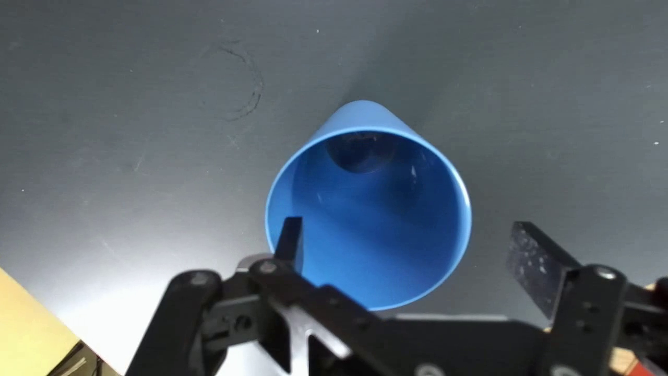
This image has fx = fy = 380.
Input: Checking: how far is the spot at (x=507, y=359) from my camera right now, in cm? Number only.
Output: 8.3
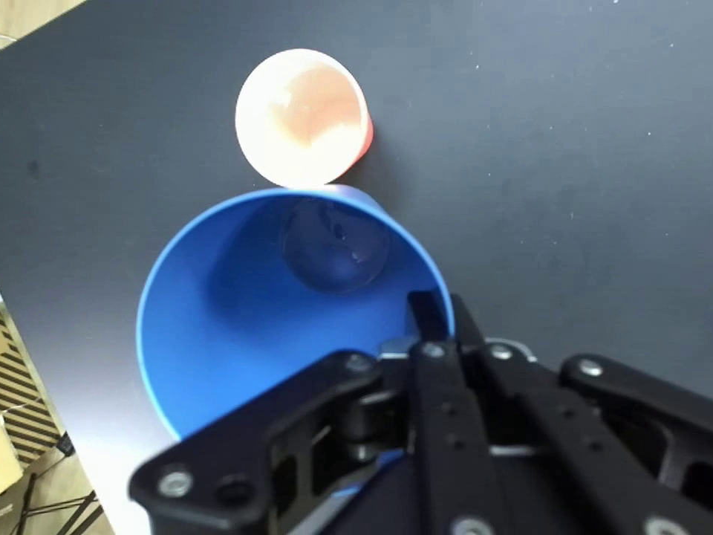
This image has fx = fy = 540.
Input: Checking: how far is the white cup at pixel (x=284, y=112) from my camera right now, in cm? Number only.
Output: 46.1
